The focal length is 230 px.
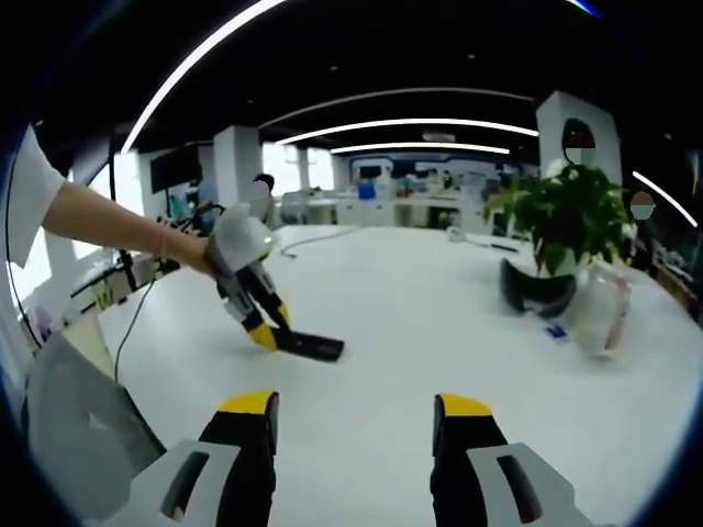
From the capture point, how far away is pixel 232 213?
0.796ft

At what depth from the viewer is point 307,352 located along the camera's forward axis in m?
0.32

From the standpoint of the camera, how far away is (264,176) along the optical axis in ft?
7.25

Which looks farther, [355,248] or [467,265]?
[355,248]

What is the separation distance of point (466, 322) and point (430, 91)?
392.5cm

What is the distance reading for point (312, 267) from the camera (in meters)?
0.66

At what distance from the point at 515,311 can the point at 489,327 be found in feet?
0.31

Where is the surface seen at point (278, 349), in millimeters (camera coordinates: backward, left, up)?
(-331, 112, -100)

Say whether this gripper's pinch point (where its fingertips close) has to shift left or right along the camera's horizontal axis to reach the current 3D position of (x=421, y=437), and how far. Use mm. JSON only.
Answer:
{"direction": "right", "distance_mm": 57}

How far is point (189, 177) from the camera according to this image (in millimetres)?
1516

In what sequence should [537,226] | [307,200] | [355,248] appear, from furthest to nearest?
[307,200], [355,248], [537,226]

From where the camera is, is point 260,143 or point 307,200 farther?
point 260,143

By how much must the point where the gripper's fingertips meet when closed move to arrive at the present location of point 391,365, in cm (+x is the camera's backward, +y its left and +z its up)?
(-16.6, -4.1, -5.3)

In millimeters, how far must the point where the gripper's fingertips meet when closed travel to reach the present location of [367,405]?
135

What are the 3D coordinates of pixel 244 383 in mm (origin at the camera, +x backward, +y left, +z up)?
(-266, 144, -133)

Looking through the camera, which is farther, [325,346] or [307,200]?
[307,200]

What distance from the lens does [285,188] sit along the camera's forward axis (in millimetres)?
5065

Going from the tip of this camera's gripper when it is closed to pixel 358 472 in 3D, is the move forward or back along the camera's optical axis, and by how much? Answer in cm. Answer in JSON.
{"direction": "forward", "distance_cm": 3.2}

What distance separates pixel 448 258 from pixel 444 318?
1.137 ft

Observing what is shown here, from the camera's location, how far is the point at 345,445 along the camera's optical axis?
189 mm

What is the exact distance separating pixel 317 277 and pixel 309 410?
39.5 centimetres

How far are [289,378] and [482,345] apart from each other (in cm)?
28.2

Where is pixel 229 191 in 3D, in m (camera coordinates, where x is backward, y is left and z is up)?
(-3.524, 2.214, 1.653)

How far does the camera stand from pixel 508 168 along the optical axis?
4304 mm

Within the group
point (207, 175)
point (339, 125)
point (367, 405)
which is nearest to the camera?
point (367, 405)

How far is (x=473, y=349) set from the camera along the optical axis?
0.30 meters

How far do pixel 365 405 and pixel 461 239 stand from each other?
840 mm
